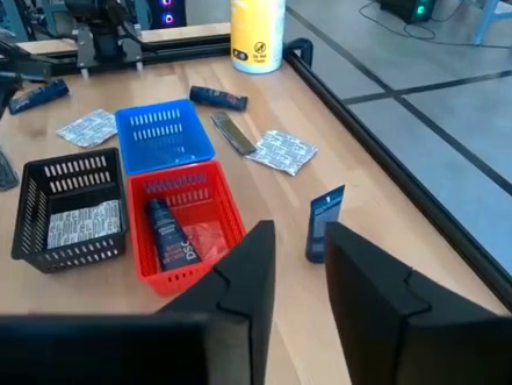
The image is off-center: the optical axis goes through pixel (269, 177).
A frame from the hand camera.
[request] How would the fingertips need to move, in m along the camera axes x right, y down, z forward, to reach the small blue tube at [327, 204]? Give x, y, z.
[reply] (0.051, 0.013, 0.273)
